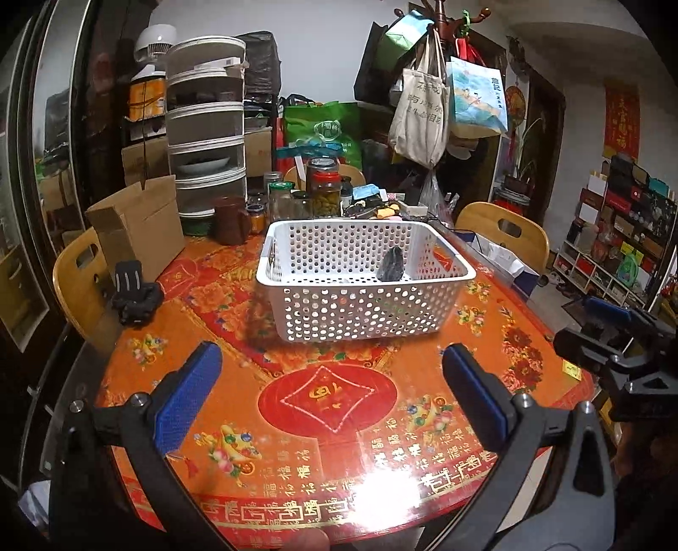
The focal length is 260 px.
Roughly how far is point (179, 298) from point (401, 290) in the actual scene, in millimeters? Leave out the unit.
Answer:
416
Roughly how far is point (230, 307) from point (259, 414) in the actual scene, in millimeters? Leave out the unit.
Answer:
222
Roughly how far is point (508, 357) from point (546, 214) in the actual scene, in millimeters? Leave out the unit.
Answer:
3239
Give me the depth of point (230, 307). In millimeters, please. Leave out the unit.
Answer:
446
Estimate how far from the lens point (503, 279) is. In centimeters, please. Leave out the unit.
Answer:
56.4
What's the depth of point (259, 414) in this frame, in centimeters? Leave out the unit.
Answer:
27.8
